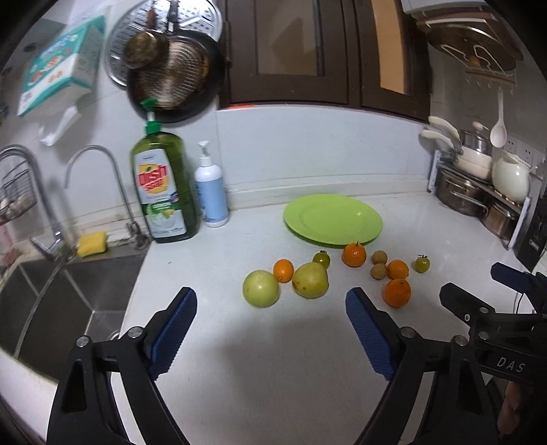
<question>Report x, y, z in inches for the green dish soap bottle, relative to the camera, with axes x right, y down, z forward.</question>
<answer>-7.9, -3.5, 13.6</answer>
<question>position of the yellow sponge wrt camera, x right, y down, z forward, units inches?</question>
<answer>-18.0, 1.1, 15.7</answer>
